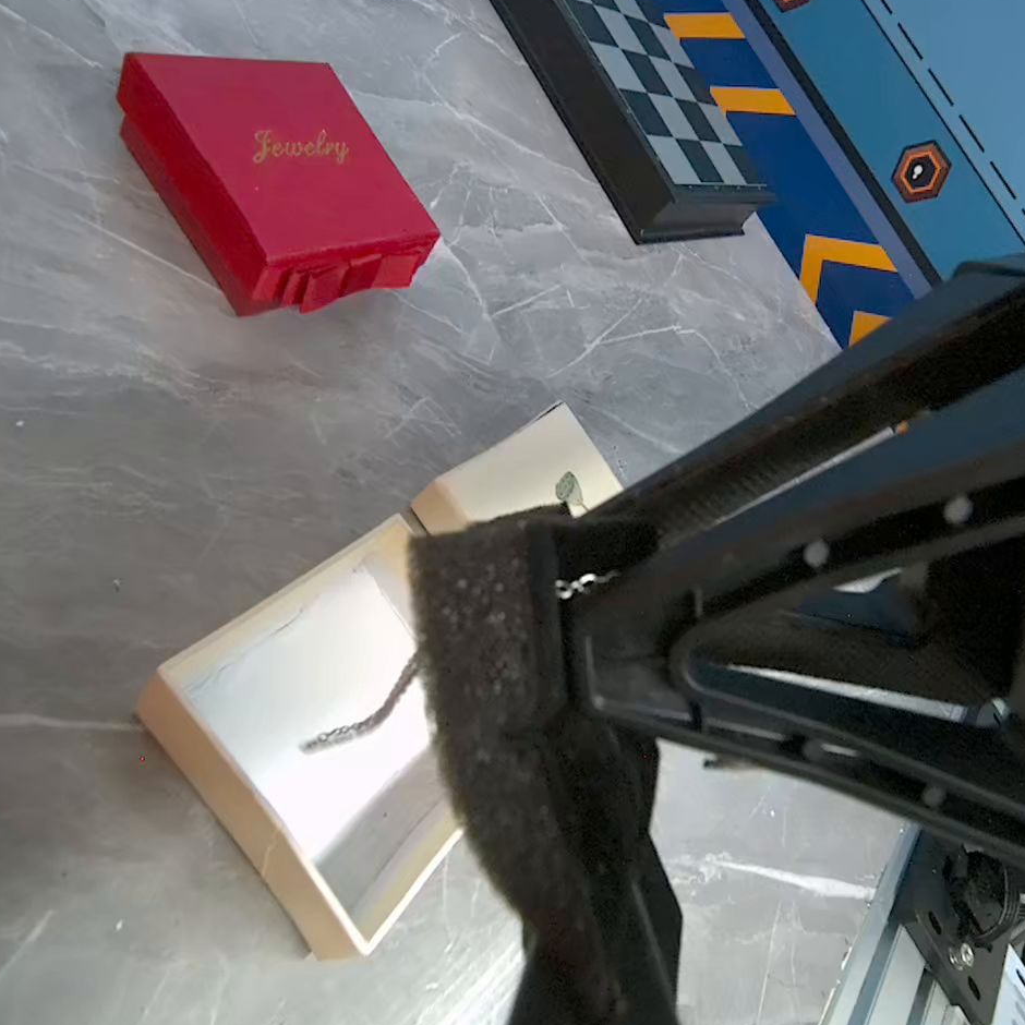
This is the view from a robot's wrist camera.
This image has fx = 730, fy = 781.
- width of the red jewelry box at pixel x=273, y=172 in scene: 0.09 meters
- the cream cardboard jewellery box at pixel x=338, y=818 distance from the red jewelry box at pixel x=273, y=172: 0.21 meters
- the cream cardboard jewellery box at pixel x=338, y=818 camera distance: 0.22 meters
